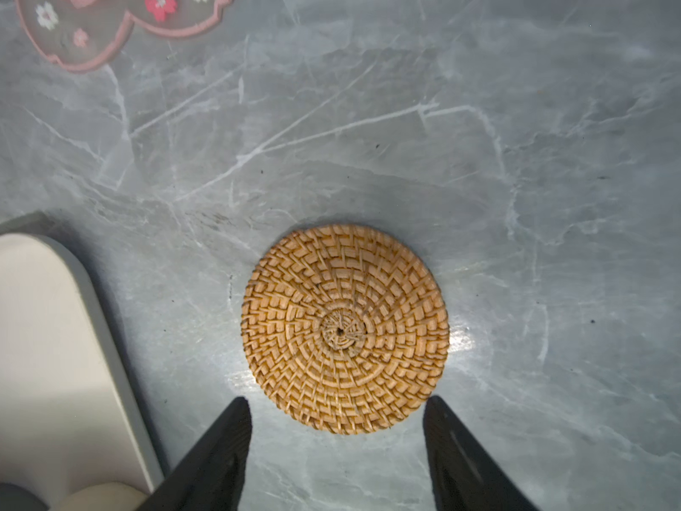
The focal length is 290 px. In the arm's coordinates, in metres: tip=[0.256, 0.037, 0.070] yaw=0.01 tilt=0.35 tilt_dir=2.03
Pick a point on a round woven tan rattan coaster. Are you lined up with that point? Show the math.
Round woven tan rattan coaster: pixel (344, 320)
Going straight down, the gripper lands at: (349, 337)
Offset right in the picture ≈ -0.003 m
Offset up in the picture ≈ 0.008 m
Picture right, in the arm's axes = (cos(yaw), sin(yaw)) = (cos(0.01), sin(0.01)) = (1.000, 0.010)
Picture up, in the arm's axes = (-sin(yaw), cos(yaw)) = (-0.010, 1.000)
Move = offset right · picture right + offset up · picture up = -0.003 · (1.000, 0.010) + 0.008 · (-0.010, 1.000) = (-0.003, 0.008) m
Target = tip + move = (0.256, 0.037) + (-0.003, 0.008) = (0.253, 0.045) m
Length of the move = √((-0.003)² + 0.008²) = 0.009 m
Lined up (within 0.02 m)? 0.009 < 0.02, so yes
